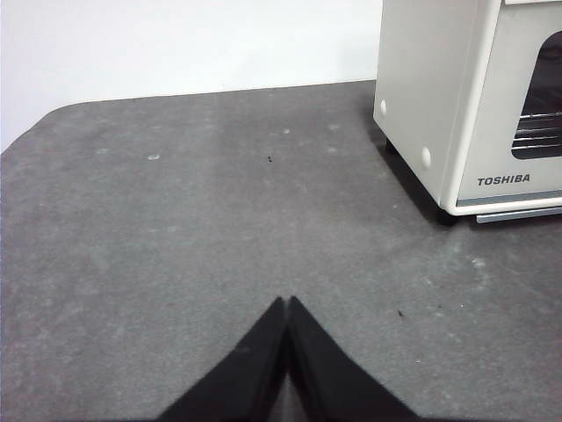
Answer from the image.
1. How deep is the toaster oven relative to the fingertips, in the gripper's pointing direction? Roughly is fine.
17 centimetres
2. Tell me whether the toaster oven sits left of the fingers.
No
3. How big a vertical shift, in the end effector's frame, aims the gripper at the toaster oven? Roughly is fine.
Up 5 centimetres
